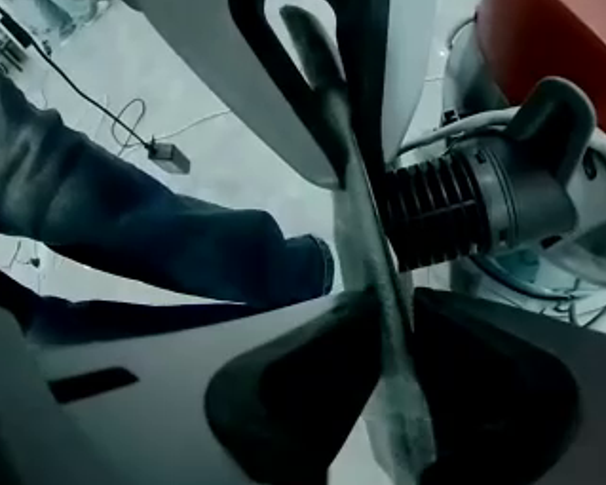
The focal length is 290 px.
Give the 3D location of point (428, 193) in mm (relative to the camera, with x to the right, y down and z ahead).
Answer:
(49, -18, 105)

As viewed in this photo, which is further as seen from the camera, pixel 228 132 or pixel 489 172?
pixel 228 132

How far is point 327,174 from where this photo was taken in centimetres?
11.7

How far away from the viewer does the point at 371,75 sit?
97mm

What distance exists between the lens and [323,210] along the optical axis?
585 mm

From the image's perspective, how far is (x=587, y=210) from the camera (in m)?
0.08

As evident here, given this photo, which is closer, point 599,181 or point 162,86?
point 599,181

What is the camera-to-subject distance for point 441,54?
53.2cm

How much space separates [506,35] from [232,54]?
13.0cm

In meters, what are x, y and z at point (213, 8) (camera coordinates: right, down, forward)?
(-0.041, -0.084, 0.089)

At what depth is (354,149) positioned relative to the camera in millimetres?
113

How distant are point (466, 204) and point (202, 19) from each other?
127 mm

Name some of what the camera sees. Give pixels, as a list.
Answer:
- dust bag [396, 368]

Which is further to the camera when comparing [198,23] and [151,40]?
[151,40]

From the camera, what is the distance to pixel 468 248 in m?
0.11

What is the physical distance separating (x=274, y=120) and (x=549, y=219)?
0.390 feet

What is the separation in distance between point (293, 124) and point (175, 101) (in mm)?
937

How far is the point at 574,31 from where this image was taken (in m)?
0.05
